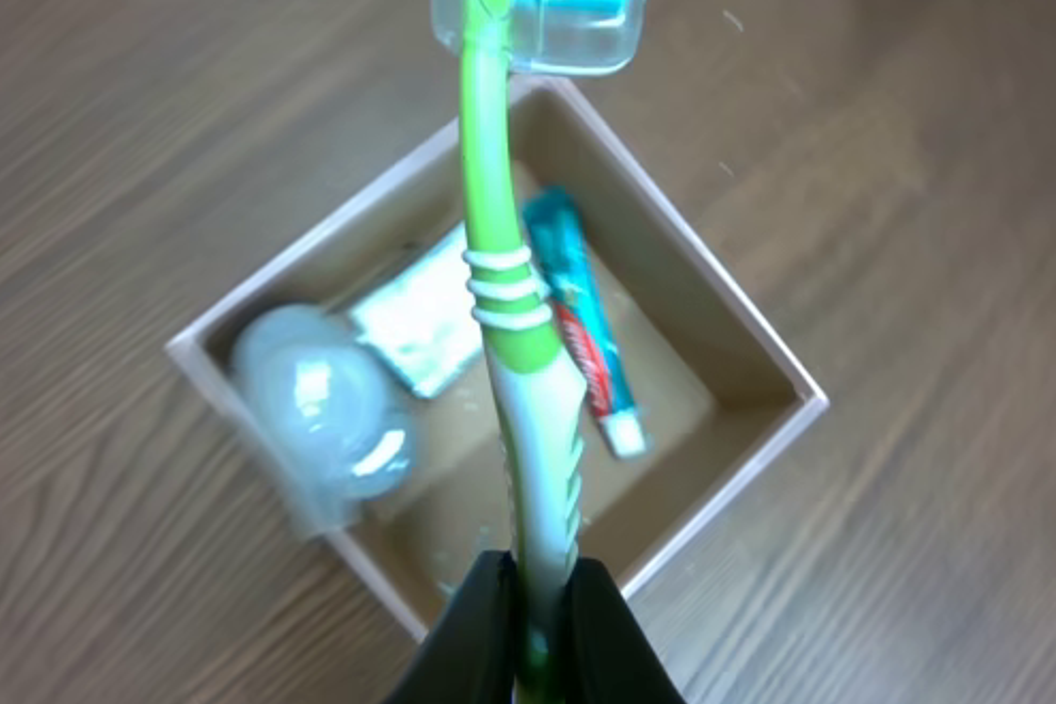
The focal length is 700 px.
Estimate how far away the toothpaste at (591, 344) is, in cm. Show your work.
Real size: about 14.9 cm
Edges: (542, 195), (629, 456)
Size in pixels = sqrt((629 - 542)^2 + (456 - 195)^2) = 275 px
Distance from the camera = focal length * real size / size in pixels = 700 * 14.9 / 275 = 37.9 cm
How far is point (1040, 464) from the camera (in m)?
0.42
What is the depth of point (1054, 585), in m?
0.41
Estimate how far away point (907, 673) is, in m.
0.39
